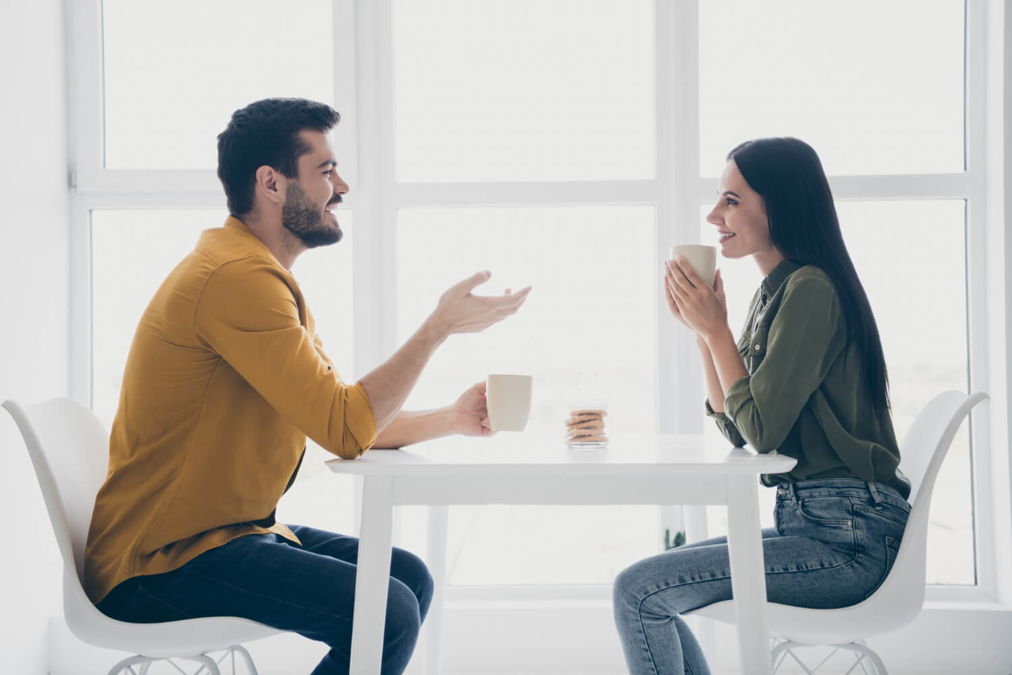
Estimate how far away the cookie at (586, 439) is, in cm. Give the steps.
Edges: (566, 441), (607, 438)
Actual size ≈ 7.0 cm
Size in pixels = sqrt((607 - 566)^2 + (441 - 438)^2) = 41 px
Focal length ≈ 760 px
Depth = focal length * actual size / size in pixels = 760 * 7.0 / 41 = 129.8 cm
